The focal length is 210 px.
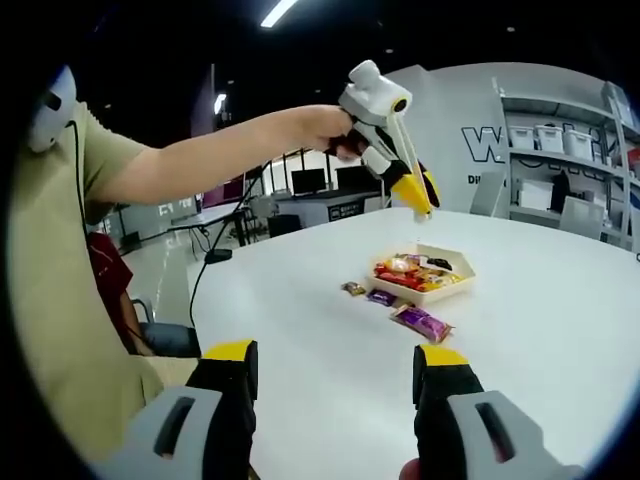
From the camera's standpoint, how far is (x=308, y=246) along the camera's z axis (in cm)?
64.3

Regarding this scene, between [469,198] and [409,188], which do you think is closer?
[409,188]

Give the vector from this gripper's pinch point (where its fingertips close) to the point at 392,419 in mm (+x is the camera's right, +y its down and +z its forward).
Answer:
(41, 91, 6)

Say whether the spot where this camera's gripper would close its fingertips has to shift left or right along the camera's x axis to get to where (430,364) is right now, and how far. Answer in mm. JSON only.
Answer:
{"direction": "right", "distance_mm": 35}

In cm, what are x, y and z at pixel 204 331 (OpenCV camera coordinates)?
(-20.0, 12.8, 27.0)

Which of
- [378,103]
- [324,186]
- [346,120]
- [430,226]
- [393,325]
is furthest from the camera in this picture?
[324,186]

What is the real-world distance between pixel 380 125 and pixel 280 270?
37.6cm

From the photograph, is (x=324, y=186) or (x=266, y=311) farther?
(x=324, y=186)

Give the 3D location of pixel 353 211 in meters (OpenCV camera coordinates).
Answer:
(0.268, -0.475, 2.567)

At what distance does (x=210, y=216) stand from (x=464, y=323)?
926 mm

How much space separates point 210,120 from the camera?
0.63 m

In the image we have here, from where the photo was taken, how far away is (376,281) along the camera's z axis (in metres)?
0.34

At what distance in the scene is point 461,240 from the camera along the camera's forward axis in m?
0.55

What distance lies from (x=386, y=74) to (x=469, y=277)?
3.09 metres

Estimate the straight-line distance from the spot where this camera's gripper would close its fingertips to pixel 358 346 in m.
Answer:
0.12

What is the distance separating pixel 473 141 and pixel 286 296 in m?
2.65

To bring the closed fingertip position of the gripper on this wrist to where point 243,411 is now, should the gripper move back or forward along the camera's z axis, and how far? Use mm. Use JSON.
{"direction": "back", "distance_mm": 71}

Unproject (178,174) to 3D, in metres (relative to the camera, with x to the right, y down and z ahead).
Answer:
(-0.200, -0.099, 0.209)

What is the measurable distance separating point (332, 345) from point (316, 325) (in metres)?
0.05

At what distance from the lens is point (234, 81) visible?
6.059 feet

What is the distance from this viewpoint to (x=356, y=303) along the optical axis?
0.33 m

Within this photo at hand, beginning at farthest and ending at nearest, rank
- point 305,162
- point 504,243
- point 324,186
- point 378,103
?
point 305,162, point 324,186, point 504,243, point 378,103

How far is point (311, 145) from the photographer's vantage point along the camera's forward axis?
10.63 inches

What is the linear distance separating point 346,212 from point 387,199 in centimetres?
63.8

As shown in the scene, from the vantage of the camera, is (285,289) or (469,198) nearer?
(285,289)

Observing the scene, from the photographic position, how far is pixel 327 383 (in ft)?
0.60

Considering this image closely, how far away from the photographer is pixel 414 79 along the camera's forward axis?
6.246 ft
